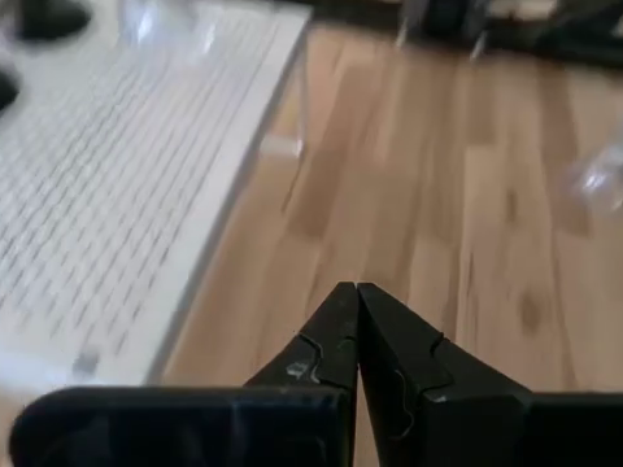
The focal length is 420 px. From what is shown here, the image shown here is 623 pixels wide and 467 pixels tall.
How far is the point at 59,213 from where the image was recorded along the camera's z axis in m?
0.234

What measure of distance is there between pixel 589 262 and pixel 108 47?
0.474 metres

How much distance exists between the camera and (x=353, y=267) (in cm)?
40.2

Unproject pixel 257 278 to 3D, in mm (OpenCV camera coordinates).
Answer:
(-50, 42, 393)

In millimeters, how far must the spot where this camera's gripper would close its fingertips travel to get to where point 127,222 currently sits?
169

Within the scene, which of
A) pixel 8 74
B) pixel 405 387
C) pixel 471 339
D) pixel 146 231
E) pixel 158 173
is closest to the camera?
pixel 405 387

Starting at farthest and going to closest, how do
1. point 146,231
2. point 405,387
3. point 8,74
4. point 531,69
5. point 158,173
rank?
1. point 531,69
2. point 8,74
3. point 158,173
4. point 146,231
5. point 405,387

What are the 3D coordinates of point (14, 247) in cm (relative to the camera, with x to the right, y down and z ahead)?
(-15.5, 0.7, 22.1)

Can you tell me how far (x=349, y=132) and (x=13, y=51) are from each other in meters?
0.330

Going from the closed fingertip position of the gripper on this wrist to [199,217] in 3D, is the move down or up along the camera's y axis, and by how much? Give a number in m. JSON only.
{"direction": "up", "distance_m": 0.029}

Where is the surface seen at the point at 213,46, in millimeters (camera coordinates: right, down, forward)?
(-76, -145, 328)

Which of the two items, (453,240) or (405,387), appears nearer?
(405,387)

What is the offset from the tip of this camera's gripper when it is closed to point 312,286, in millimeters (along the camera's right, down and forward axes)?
(-11, 29, 281)

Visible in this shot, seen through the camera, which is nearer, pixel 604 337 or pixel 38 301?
pixel 38 301

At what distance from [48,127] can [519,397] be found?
312 millimetres

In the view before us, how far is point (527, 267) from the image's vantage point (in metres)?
0.406

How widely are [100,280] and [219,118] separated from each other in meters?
0.131

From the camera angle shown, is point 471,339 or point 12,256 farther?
point 471,339

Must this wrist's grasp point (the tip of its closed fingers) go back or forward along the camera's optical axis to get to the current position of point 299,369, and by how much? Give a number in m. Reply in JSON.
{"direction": "back", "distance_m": 0.046}

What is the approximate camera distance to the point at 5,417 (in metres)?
0.319

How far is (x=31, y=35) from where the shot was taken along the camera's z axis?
311mm

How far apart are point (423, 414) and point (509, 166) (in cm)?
49.0

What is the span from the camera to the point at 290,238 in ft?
1.373

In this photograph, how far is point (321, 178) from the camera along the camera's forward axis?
0.465m

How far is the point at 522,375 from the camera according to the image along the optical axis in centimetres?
34.7

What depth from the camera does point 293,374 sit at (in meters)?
0.062

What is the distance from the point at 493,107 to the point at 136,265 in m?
0.497
